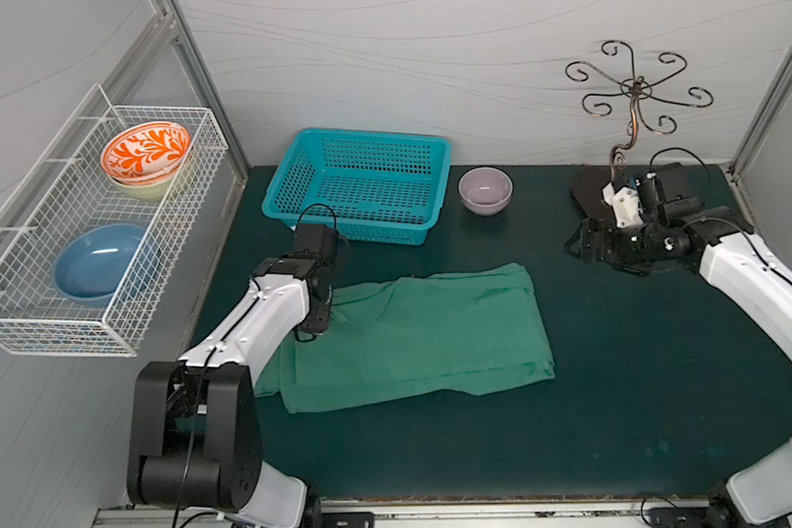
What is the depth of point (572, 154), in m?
1.236
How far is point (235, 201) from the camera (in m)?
1.208
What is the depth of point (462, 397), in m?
0.880
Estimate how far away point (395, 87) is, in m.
1.098
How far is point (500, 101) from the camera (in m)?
1.143
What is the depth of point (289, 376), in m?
0.866
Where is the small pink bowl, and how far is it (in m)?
(485, 190), 1.145 m
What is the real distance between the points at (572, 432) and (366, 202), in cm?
63.4
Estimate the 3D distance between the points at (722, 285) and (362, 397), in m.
0.583
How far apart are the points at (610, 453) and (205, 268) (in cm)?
87.6
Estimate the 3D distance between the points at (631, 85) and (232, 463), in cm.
80.9
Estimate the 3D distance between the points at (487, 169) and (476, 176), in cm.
4.4
